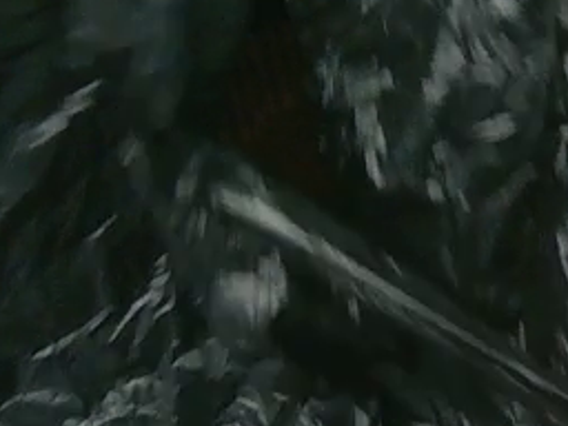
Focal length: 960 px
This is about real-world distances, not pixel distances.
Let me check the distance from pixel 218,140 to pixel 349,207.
2.3 centimeters

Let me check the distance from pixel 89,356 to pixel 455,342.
6.6 centimeters

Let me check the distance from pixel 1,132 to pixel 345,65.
5.6 centimeters

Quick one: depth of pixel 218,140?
16.1 centimeters

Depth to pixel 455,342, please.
14.5 centimeters

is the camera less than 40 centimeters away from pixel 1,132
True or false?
true

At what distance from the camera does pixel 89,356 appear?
17.6 centimeters

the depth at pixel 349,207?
15.4 centimeters

